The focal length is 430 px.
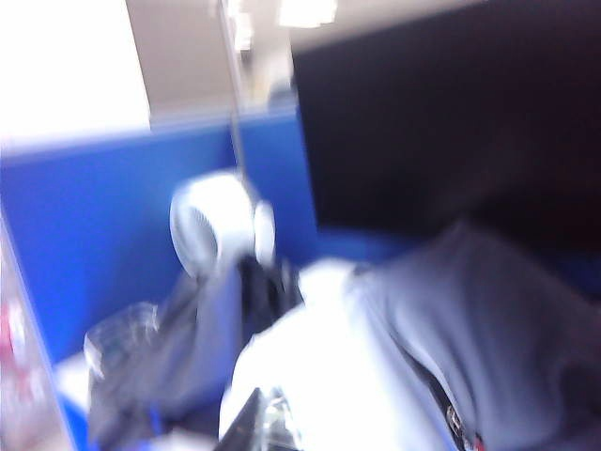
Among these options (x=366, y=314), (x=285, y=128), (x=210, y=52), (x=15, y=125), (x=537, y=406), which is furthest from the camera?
(x=210, y=52)

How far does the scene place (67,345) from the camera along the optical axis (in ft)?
2.907

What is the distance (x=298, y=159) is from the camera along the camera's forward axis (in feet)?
3.413

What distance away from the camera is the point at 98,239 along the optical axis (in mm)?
917

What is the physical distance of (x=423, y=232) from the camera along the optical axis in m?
0.754

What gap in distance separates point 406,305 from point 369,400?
4.82 inches

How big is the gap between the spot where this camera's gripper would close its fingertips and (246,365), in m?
0.518

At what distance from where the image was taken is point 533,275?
0.497 meters

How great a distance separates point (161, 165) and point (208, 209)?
187mm

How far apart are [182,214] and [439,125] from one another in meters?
0.593

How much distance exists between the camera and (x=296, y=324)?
0.620 m

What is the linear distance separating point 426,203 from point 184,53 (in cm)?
171.8

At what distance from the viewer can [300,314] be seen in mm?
641

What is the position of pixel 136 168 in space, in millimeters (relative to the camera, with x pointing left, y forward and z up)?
(383, 970, 126)

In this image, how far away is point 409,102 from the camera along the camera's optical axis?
2.258ft

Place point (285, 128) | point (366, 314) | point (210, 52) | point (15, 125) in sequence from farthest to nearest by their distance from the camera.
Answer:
point (210, 52) > point (15, 125) > point (285, 128) > point (366, 314)

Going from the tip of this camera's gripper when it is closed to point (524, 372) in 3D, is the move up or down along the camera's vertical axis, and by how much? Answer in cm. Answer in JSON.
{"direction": "down", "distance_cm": 10.8}

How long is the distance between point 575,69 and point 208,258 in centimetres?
78.3

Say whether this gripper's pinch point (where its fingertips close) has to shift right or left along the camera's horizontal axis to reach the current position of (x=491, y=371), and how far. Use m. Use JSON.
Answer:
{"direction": "right", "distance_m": 0.196}

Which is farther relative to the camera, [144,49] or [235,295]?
[144,49]

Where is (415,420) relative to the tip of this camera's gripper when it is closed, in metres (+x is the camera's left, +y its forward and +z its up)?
(-0.120, 0.339, -0.162)

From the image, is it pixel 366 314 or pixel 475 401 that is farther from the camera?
pixel 366 314

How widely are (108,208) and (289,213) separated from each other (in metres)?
0.427

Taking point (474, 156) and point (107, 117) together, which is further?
point (107, 117)

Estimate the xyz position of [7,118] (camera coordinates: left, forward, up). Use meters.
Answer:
(1.143, 1.636, 0.403)

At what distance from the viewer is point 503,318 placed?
0.468 meters

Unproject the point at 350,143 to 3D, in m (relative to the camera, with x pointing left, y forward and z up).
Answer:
(-0.082, 0.778, 0.148)
